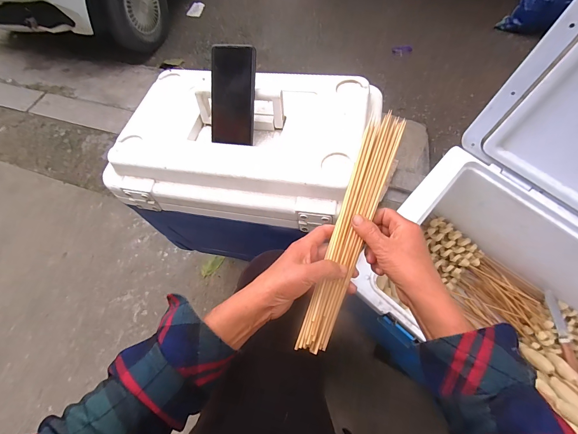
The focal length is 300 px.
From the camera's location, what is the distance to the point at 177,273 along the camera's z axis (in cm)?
97.5

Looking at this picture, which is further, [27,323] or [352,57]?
[352,57]

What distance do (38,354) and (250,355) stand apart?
0.849 m

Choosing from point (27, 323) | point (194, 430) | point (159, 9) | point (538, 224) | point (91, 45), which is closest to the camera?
point (194, 430)

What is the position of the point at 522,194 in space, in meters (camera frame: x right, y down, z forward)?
(0.447, -0.043, 0.561)

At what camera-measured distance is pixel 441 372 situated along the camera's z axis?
0.925ft

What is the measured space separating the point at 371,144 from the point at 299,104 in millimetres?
192

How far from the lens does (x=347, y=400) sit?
76.3cm

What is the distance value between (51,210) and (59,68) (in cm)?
82.7

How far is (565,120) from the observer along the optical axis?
1.543 ft

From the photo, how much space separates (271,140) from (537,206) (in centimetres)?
51.4

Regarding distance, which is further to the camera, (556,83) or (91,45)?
(91,45)

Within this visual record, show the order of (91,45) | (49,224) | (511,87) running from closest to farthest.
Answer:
(511,87)
(49,224)
(91,45)

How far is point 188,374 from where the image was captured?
0.298m

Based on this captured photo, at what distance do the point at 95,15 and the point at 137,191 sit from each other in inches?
51.51

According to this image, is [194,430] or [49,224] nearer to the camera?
[194,430]

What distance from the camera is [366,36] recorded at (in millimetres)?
1532

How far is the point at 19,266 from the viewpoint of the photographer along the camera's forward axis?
1042 millimetres

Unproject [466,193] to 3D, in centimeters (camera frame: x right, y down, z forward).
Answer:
(39.1, -5.1, 64.7)

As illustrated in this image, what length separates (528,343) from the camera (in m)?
0.645

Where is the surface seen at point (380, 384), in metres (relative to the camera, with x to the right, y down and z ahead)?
(0.231, 0.422, 0.756)

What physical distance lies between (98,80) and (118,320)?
3.697 feet

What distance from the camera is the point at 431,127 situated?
4.270 ft
